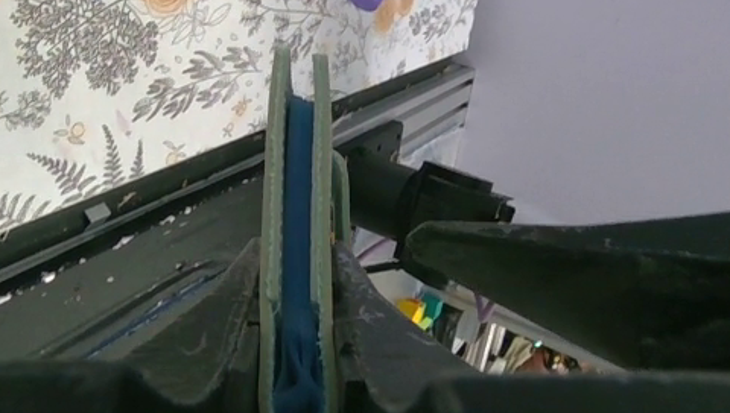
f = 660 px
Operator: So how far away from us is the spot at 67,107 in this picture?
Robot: 28.9 centimetres.
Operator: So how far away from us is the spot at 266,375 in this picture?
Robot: 8.9 centimetres.
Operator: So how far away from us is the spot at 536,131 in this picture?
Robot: 80.2 centimetres.
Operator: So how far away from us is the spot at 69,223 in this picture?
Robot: 32.0 centimetres.
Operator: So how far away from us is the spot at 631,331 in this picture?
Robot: 16.4 centimetres.
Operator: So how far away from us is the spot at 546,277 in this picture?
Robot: 16.3 centimetres.
